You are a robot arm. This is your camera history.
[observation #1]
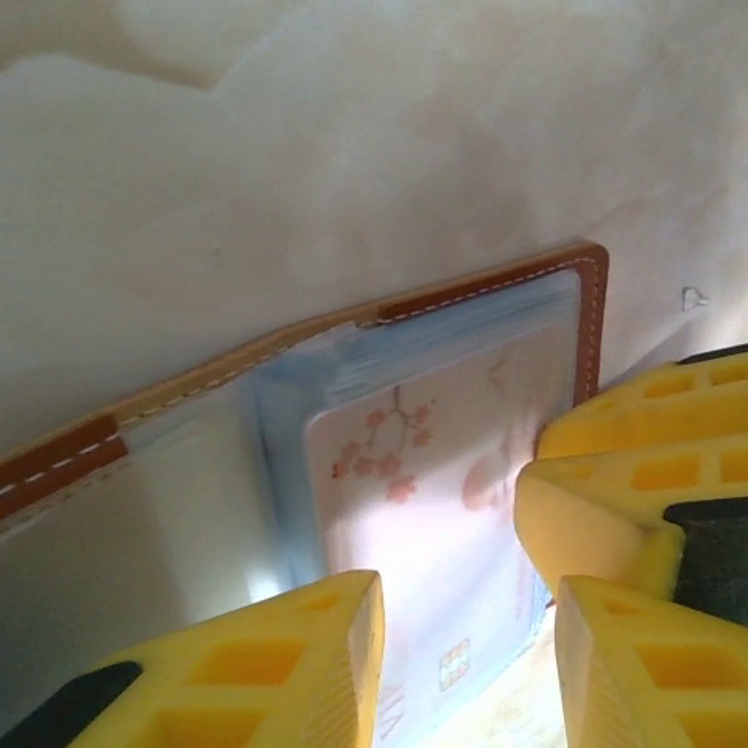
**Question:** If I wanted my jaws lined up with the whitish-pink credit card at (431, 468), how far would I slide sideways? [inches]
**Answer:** left by 0.3 inches

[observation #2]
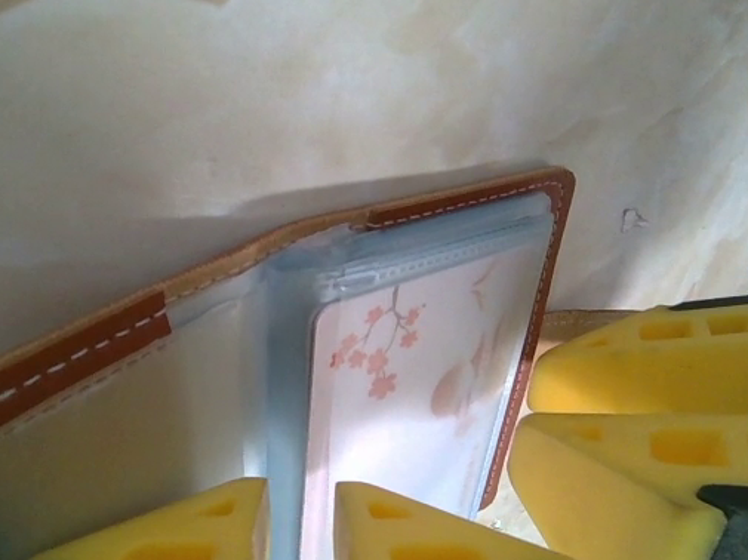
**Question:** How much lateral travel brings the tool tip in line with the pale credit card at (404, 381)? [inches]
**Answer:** right by 0.7 inches

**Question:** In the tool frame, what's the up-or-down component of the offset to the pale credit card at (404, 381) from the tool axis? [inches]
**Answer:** up by 0.4 inches

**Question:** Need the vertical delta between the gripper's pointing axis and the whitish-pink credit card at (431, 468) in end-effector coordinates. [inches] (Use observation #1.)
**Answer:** up by 0.5 inches

